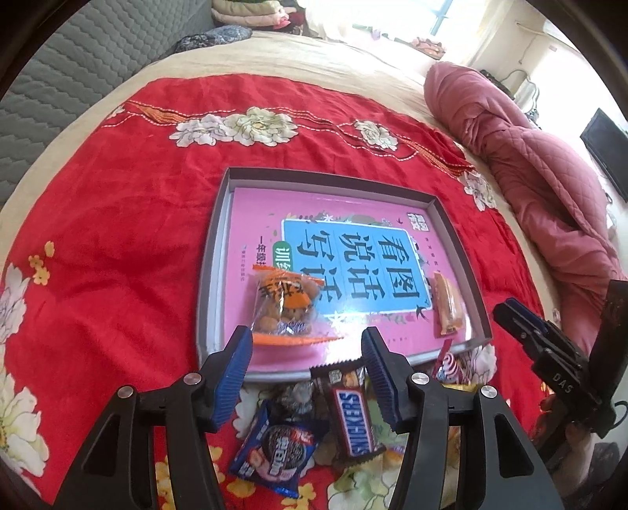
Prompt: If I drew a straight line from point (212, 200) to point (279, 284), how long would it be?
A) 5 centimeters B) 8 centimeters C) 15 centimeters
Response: C) 15 centimeters

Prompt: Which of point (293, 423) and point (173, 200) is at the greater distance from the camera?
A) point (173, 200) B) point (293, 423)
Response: A) point (173, 200)

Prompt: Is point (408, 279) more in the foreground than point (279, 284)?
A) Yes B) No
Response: B) No

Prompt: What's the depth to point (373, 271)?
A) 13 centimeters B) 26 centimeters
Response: B) 26 centimeters

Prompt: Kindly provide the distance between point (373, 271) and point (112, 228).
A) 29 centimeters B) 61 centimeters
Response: A) 29 centimeters

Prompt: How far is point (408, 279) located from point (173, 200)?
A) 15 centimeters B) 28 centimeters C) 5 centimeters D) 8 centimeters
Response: B) 28 centimeters

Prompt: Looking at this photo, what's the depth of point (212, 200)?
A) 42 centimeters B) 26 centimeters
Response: B) 26 centimeters

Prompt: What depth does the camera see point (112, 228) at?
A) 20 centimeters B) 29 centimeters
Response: A) 20 centimeters

